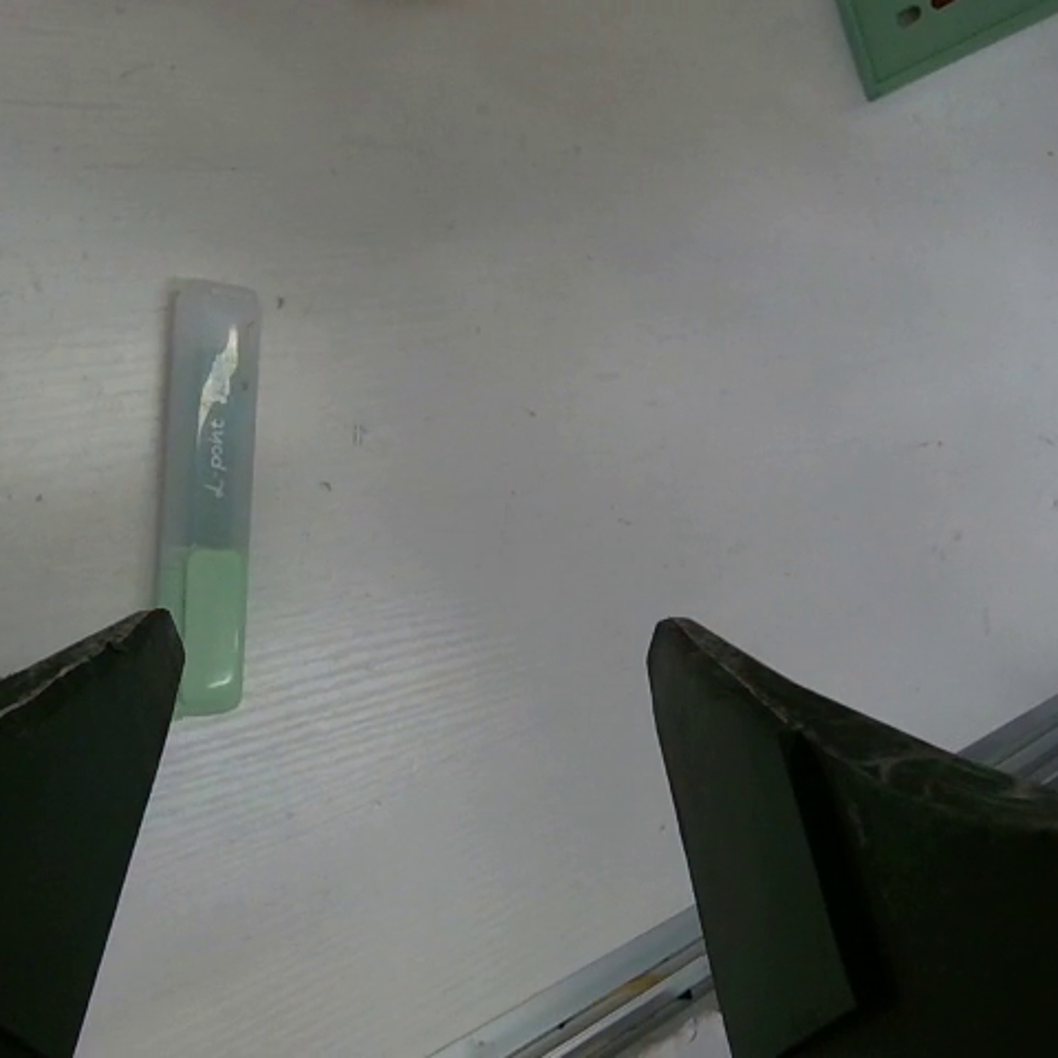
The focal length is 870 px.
The green highlighter at (210, 419) has a width of 2 cm.
The green highlighter at (210, 419) sits 23 cm from the camera.
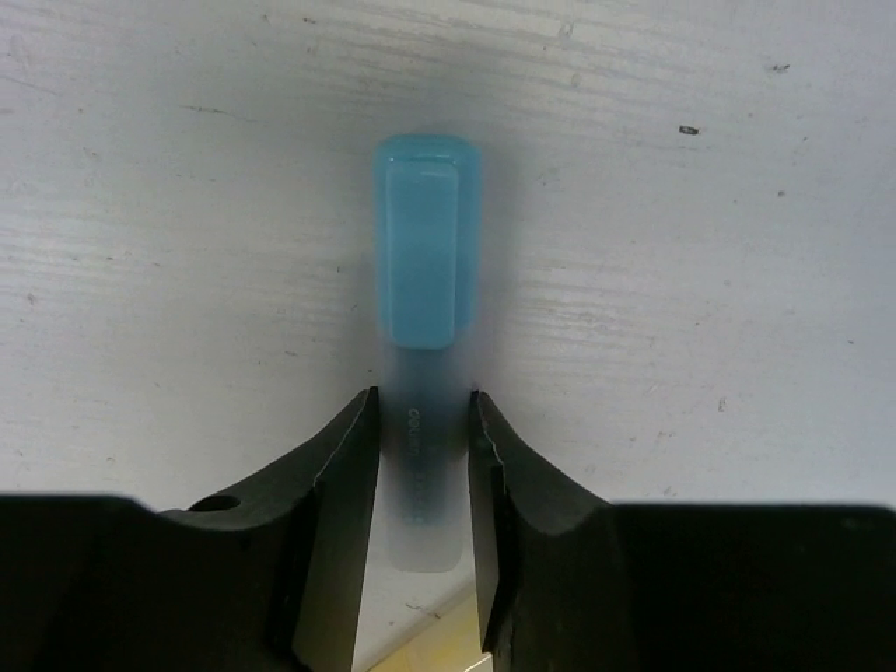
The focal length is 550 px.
The blue highlighter at (427, 175) has a width of 2 cm.
The blue highlighter at (427, 175) sits 11 cm from the camera.
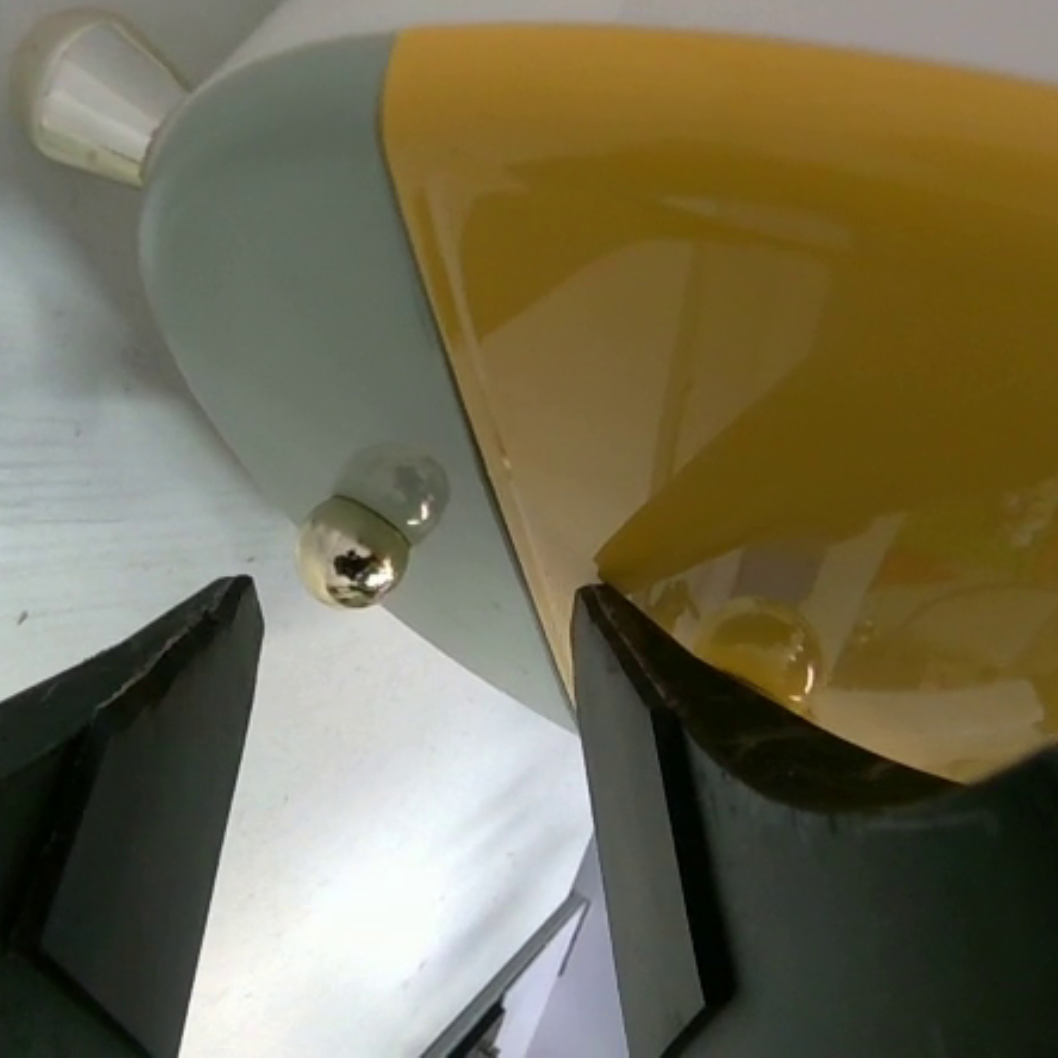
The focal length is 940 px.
The shiny knob at (351, 551) has a width of 2 cm.
The shiny knob at (351, 551) sits 16 cm from the camera.
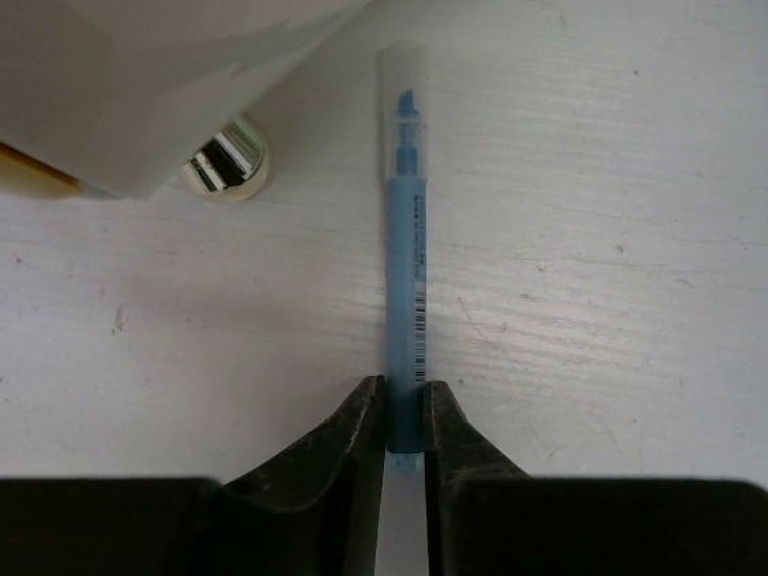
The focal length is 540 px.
The blue pen at (403, 61) has a width of 1 cm.
The blue pen at (403, 61) sits 16 cm from the camera.
